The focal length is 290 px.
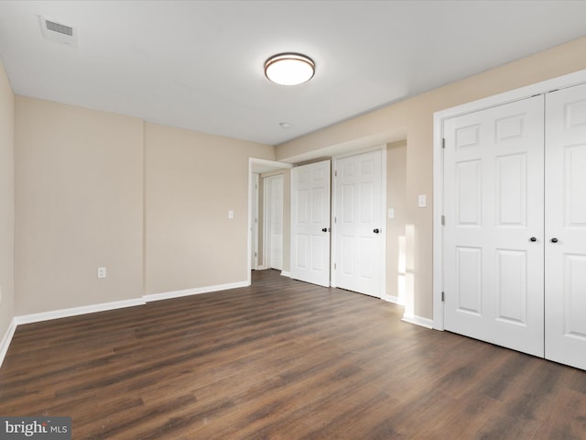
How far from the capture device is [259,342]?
101 inches

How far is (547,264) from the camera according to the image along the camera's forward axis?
2258 mm

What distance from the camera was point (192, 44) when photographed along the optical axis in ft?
7.06

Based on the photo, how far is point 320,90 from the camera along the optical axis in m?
2.91

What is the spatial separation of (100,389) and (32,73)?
2745 millimetres

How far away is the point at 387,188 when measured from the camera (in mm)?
3965

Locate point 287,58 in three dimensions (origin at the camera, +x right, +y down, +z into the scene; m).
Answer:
(-0.04, -1.29, 2.28)

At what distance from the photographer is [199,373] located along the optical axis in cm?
203

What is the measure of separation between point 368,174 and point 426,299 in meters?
1.95

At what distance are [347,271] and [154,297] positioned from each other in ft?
9.26

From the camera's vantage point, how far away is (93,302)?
341cm

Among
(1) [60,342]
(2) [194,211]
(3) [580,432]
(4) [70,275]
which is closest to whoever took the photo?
(3) [580,432]

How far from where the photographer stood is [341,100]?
3.16 m

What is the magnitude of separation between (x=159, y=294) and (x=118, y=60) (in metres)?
2.86

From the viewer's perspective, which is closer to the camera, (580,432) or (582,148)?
(580,432)

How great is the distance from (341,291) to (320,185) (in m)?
1.75

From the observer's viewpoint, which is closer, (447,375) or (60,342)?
(447,375)

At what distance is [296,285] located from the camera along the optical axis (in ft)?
15.8

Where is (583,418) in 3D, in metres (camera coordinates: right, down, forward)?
(1.60, 1.09, 1.58)

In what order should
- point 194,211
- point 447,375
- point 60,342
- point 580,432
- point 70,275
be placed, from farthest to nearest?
point 194,211, point 70,275, point 60,342, point 447,375, point 580,432

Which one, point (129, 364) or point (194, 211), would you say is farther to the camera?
point (194, 211)

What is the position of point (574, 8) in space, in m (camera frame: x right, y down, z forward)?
(1.75, -1.31, 1.78)

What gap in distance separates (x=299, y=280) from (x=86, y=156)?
3.64 metres
